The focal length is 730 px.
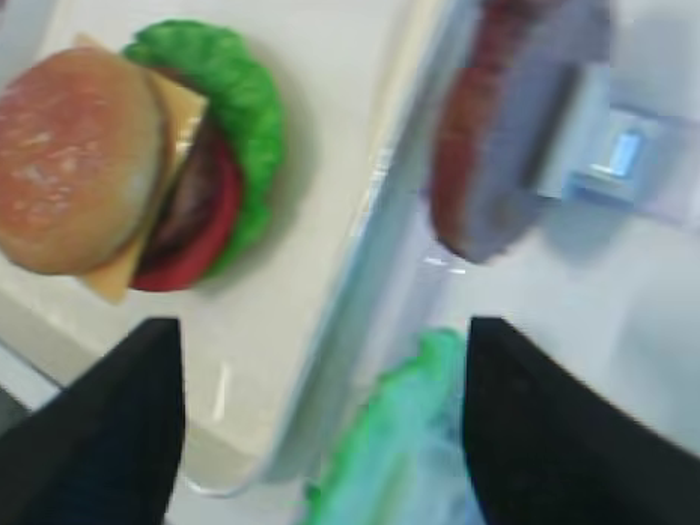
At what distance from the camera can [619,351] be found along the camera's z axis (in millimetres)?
250

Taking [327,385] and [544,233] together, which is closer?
[544,233]

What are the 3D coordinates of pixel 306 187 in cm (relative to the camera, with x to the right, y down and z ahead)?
(-1.9, -3.2, 30.9)

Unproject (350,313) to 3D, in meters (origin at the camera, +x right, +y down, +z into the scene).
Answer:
(0.000, 0.021, 0.301)

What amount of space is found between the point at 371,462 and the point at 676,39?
0.167 metres

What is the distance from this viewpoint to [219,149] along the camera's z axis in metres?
0.290

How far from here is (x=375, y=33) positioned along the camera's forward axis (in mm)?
295

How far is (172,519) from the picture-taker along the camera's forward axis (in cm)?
34.3

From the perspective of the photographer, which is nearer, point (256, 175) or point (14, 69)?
point (256, 175)

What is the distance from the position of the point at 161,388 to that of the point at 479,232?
113 mm

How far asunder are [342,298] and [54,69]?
147 millimetres

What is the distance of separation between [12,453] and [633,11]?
9.41 inches

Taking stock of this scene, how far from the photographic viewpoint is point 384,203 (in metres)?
0.286

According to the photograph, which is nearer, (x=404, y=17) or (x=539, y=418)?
(x=539, y=418)

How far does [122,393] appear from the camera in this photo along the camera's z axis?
0.302 ft

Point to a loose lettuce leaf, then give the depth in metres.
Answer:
[381,479], 0.220 metres

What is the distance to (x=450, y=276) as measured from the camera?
28.0 centimetres

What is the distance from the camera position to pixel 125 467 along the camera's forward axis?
93mm
